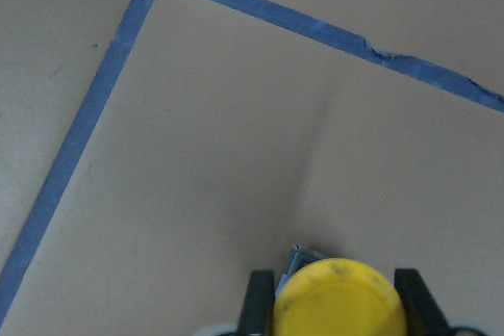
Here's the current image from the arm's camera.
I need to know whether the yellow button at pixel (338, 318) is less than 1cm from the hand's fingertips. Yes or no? no
